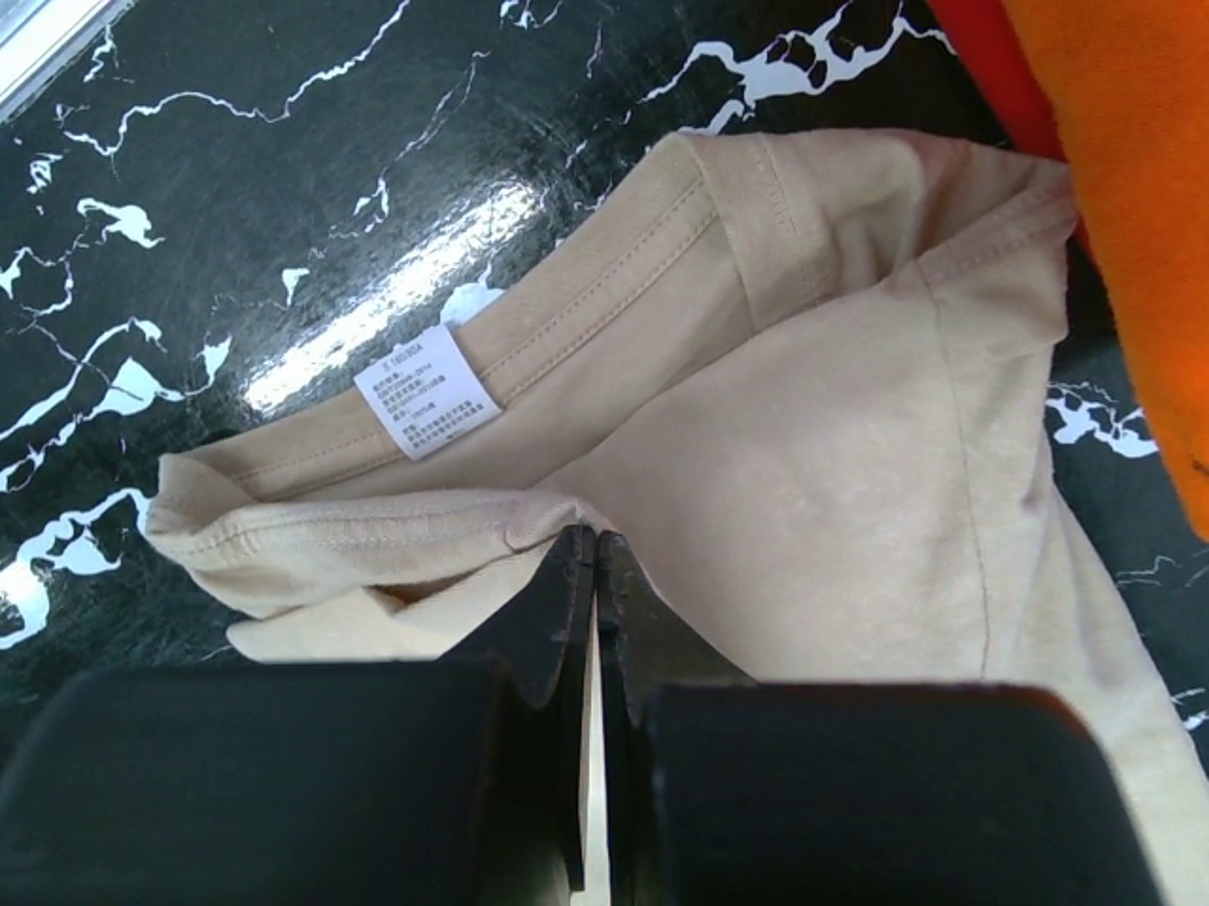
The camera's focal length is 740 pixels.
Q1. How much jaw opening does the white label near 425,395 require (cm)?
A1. 3.0cm.

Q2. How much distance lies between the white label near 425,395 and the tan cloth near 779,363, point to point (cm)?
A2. 9.7cm.

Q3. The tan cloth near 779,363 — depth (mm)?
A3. 195mm.

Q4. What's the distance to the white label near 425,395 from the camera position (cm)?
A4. 20.5cm.

